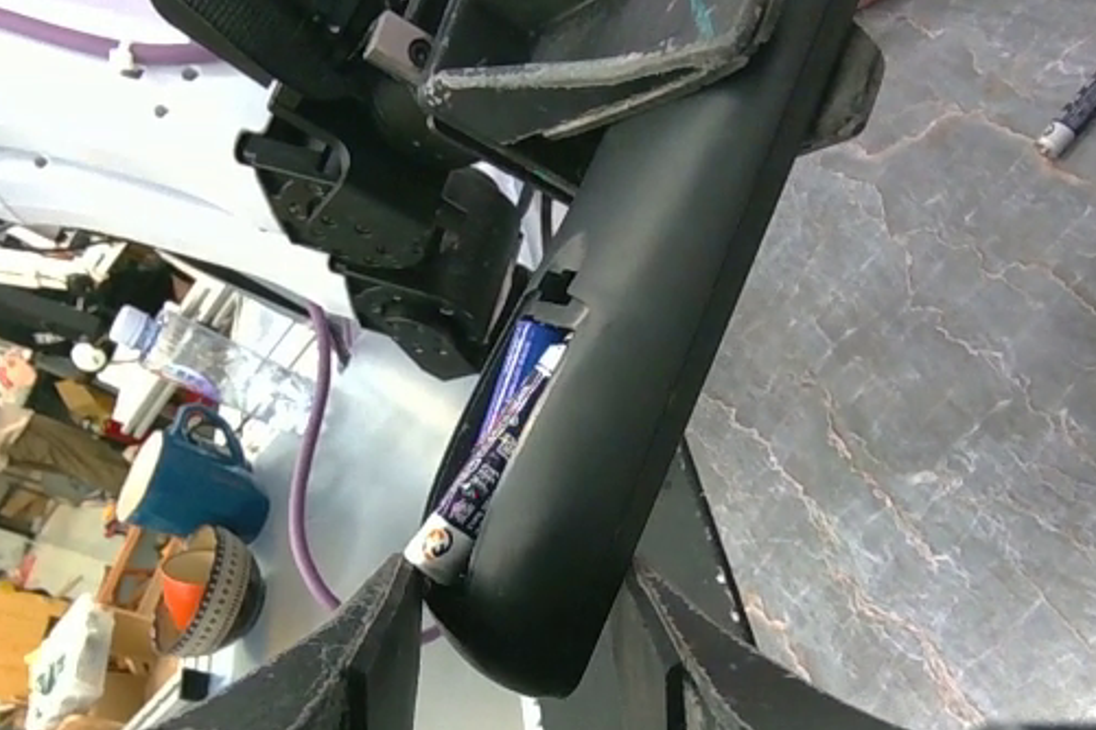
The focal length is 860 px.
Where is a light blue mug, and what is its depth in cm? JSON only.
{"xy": [189, 484], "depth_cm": 73.3}
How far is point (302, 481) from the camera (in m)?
0.404
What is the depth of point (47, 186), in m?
0.386
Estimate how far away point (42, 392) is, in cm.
371.2
